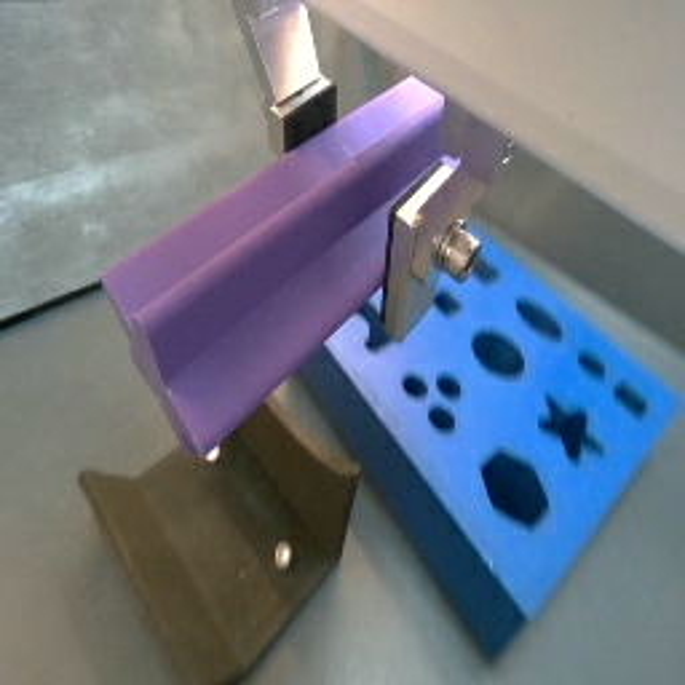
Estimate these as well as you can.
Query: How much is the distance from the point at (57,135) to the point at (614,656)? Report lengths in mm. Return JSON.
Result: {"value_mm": 525}
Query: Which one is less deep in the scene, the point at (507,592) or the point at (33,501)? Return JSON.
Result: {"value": "point at (507,592)"}
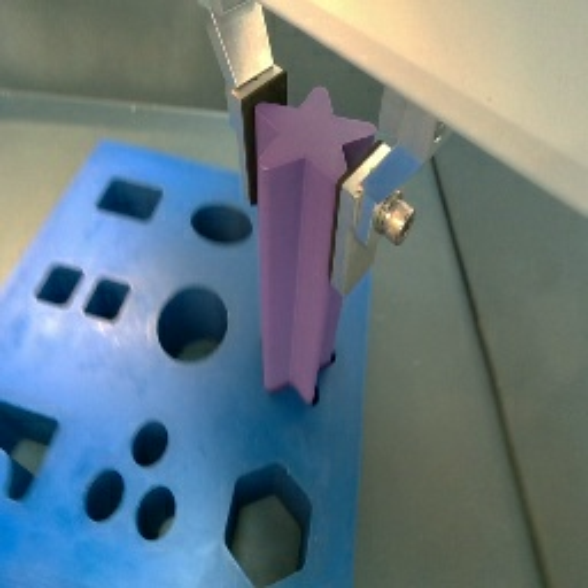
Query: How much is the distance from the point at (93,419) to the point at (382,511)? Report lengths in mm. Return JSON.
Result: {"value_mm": 175}
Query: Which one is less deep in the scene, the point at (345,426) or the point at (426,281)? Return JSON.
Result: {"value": "point at (345,426)"}
